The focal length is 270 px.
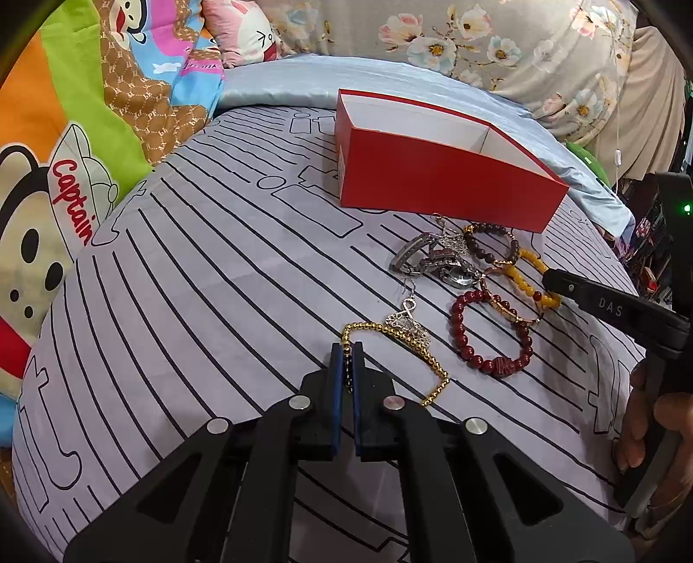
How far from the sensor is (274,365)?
0.396 feet

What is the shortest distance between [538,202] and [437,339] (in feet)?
0.60

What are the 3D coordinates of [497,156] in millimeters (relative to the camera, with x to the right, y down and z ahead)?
(212, -176, 302)

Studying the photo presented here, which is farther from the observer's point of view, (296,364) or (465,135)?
(465,135)

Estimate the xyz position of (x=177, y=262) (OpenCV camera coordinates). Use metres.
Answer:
(-0.111, -0.012, 0.149)

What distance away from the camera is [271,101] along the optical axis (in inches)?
14.63

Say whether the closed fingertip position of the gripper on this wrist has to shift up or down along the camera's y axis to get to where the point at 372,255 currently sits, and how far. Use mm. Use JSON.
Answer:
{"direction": "up", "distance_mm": 52}

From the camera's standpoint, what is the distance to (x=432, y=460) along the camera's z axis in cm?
4.9

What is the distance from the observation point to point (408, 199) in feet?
0.67

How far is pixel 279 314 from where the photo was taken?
14.0 centimetres

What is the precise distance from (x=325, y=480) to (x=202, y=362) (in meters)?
0.08

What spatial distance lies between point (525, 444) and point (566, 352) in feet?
0.29

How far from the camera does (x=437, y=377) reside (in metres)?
0.13

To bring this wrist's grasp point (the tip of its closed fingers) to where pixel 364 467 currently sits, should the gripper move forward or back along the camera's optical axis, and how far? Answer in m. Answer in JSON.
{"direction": "back", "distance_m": 0.036}

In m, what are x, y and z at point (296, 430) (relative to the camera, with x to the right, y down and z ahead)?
(-0.014, 0.041, 0.064)

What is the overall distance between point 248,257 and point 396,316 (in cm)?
9.8

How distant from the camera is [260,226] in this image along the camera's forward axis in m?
0.18

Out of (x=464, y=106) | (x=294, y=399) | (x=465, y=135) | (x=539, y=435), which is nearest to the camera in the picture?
(x=294, y=399)

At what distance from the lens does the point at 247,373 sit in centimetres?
11.6

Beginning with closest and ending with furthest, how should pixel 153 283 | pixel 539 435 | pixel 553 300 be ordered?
pixel 539 435 < pixel 153 283 < pixel 553 300

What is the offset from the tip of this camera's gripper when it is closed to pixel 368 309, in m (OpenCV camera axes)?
(0.013, -0.019, 0.020)

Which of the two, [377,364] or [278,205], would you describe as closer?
[377,364]

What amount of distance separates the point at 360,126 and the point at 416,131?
0.08 m

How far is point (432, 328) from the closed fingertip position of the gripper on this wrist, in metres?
0.05

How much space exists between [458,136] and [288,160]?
247 millimetres

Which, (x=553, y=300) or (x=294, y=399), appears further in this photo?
(x=553, y=300)

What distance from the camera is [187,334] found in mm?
122
